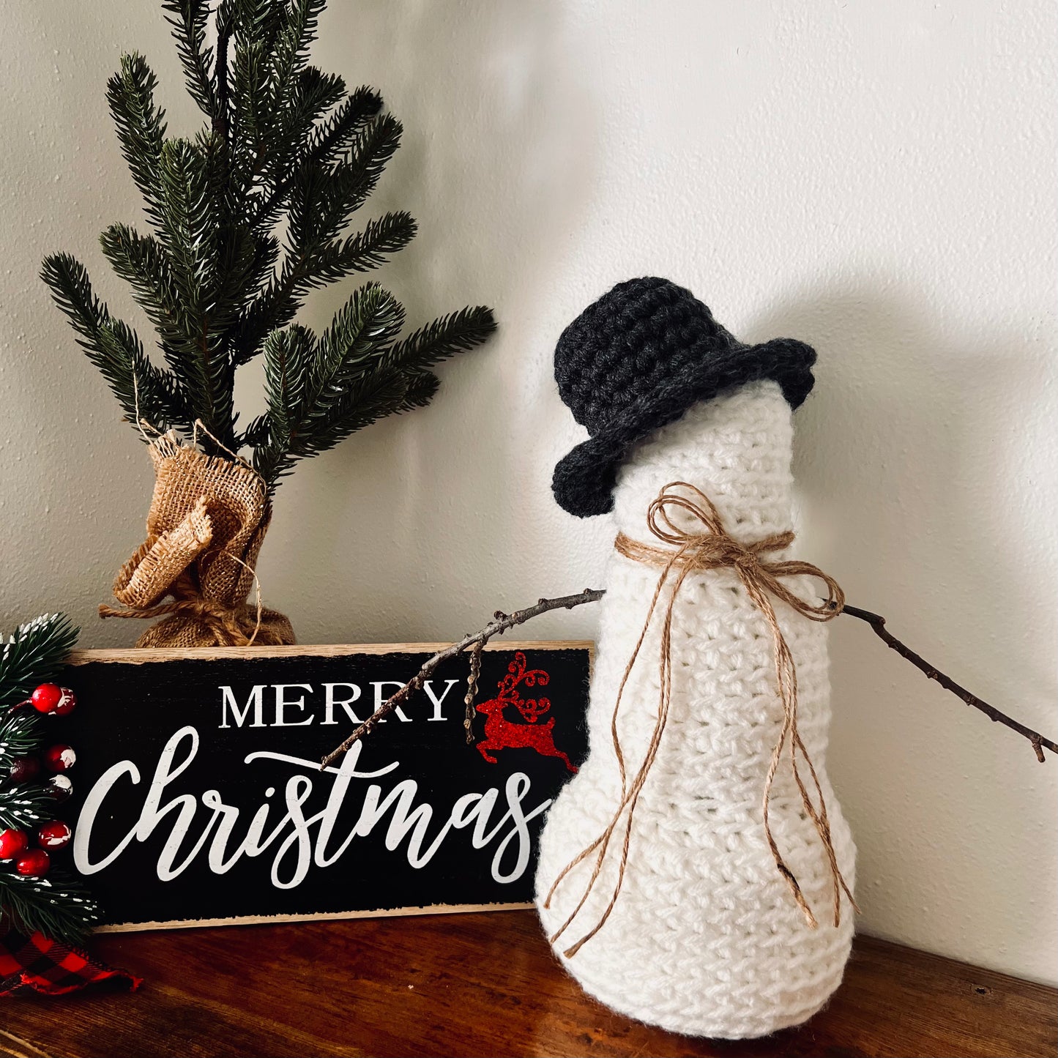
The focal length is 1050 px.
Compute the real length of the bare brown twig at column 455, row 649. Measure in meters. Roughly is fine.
Best guess, 0.13 m.

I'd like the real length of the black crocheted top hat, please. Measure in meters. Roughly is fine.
I'd guess 0.10 m.

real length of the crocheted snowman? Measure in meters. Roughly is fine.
It comes to about 0.27 m.

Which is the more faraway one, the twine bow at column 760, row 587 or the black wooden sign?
Probably the black wooden sign.

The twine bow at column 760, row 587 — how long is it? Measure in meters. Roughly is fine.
It's about 0.17 m long.

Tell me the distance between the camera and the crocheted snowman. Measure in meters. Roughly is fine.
Close to 0.38 m.

